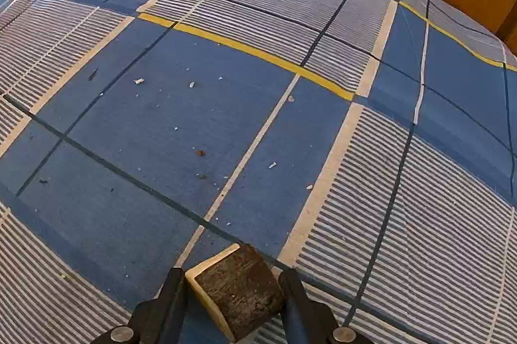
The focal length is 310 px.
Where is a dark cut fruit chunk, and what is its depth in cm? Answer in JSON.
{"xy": [239, 295], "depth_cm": 9.5}
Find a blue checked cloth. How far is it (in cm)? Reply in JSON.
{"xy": [164, 127], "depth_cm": 15.4}
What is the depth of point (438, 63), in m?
0.184
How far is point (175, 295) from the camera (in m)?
0.100
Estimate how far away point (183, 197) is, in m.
0.139
